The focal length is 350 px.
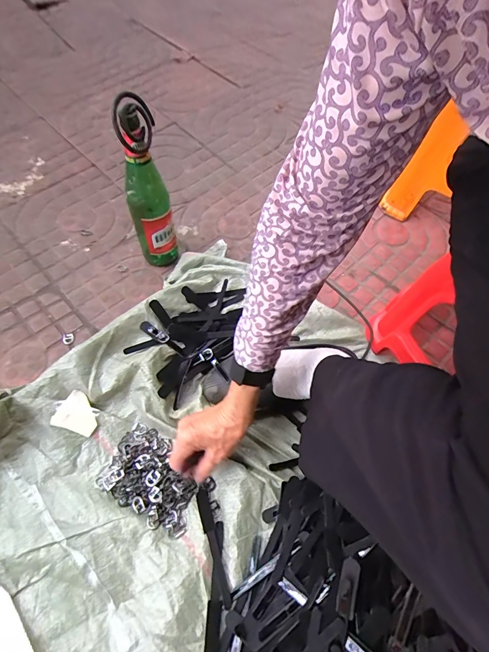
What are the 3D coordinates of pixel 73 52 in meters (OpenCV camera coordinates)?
(-0.483, -0.776, 0.983)

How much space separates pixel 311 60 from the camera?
121.1 centimetres

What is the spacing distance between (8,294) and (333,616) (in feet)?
2.285

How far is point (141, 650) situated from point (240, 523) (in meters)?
0.169

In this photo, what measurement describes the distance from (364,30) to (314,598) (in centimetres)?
51.6

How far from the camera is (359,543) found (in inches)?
16.13

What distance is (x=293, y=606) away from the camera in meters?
0.400

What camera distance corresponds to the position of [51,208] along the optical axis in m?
0.734

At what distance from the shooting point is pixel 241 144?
902 millimetres

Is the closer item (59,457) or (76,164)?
(59,457)

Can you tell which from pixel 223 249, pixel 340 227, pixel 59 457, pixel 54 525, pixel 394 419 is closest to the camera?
pixel 394 419

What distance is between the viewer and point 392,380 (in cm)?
28.4

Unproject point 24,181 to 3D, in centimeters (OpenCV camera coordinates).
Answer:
(-47.2, -31.1, 74.5)

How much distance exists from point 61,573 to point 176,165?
80.1 cm

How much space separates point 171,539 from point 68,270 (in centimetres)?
50.5

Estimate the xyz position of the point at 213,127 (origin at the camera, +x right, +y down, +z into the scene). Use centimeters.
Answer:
(-8.1, -52.8, 92.1)

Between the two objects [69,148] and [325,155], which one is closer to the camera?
[325,155]

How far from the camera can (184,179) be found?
81.9cm

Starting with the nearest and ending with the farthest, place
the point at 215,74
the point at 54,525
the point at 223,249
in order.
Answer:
the point at 54,525
the point at 223,249
the point at 215,74

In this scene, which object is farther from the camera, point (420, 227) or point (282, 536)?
point (420, 227)

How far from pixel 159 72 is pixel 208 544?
1.210m

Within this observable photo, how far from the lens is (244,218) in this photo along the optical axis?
794mm

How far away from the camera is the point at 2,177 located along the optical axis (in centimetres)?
73.7
